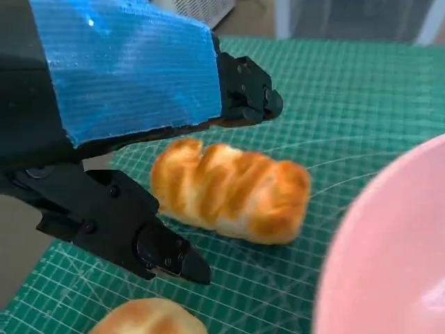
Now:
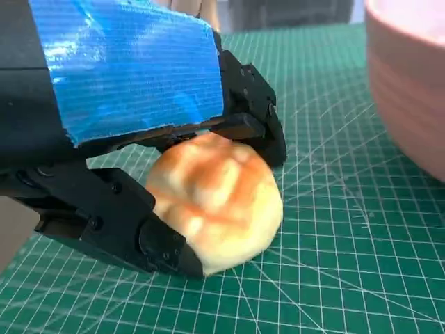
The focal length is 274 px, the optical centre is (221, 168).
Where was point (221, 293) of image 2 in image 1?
out of view
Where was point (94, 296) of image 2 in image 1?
out of view
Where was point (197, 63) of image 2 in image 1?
moved
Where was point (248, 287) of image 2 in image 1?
out of view
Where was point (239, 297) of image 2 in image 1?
out of view
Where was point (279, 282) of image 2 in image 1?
out of view
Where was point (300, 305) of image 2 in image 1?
out of view
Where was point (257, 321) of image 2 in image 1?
out of view
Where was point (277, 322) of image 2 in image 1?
out of view
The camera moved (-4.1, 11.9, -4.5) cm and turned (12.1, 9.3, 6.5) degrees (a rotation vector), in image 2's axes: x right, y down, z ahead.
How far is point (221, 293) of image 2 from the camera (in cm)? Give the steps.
Match in image 1: out of view, so can't triangulate
Estimated depth ≈ 13.4 cm
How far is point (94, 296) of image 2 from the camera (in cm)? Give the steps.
Match in image 1: out of view, so can't triangulate
Estimated depth ≈ 14.2 cm
